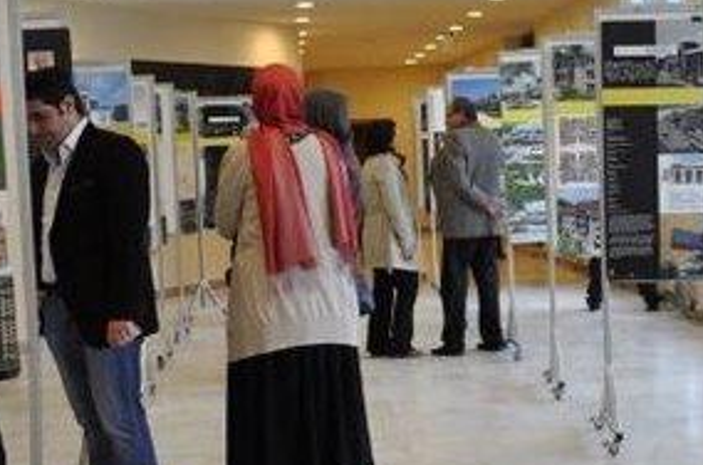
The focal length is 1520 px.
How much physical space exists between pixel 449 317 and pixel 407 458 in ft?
11.4

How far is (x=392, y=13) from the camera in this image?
20544mm

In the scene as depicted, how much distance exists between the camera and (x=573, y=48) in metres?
8.41

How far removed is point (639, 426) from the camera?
7.21m

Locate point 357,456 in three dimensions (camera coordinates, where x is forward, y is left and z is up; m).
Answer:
(5.53, -0.03, -0.80)

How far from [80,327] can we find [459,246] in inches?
209

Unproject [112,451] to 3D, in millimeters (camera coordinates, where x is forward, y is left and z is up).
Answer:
(5139, 774, -713)

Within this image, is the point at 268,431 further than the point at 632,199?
No

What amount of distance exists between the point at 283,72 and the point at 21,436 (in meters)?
3.30

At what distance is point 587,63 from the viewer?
8.47 meters

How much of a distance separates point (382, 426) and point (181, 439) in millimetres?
973

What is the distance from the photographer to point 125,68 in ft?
33.2

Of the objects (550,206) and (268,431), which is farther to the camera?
(550,206)

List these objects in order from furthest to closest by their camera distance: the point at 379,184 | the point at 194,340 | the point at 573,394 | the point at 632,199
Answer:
the point at 194,340
the point at 379,184
the point at 573,394
the point at 632,199

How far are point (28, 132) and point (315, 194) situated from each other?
1.00m

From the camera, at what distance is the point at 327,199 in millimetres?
5416

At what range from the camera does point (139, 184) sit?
5.01m

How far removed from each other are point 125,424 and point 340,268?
922mm

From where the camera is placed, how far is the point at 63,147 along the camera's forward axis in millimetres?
5058

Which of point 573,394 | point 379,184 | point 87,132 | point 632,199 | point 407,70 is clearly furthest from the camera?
point 407,70

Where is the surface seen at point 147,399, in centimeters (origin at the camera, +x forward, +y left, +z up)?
(879, 114, -93)

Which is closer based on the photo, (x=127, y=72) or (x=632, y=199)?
(x=632, y=199)

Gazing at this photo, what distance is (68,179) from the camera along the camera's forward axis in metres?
5.00
